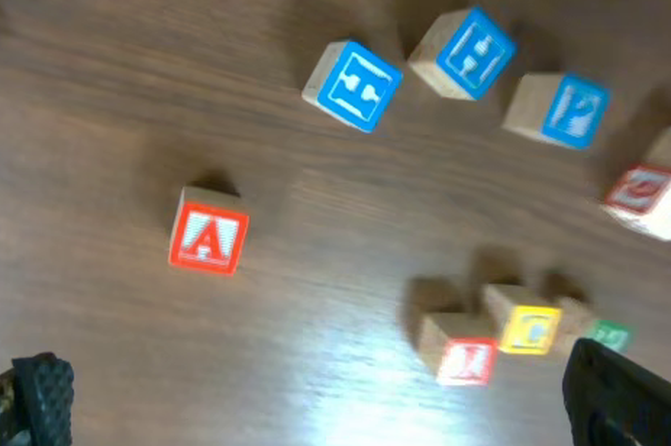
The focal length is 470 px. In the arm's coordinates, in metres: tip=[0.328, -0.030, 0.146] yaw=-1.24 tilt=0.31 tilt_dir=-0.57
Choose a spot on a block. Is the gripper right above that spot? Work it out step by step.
Block: pixel (209, 233)
Spot straight below the gripper: (234, 216)
Error right in the image ≈ -0.011 m
Error up in the image ≈ -0.008 m
Image right, in the arm's axes = (cos(yaw), sin(yaw)) = (cos(-1.24), sin(-1.24)) = (0.325, -0.946)
Image up, in the arm's axes = (-sin(yaw), cos(yaw)) = (0.946, 0.325)
Move = error right × image right + error up × image up = -0.011 × (0.325, -0.946) + (-0.008) × (0.946, 0.325) = (-0.011, 0.008) m
Goal = tip + move = (0.328, -0.030) + (-0.011, 0.008) = (0.317, -0.022) m
Distance to move = √((-0.011)² + 0.008²) = 0.014 m
Lined up (within 0.02 m)? 0.014 < 0.02, so yes
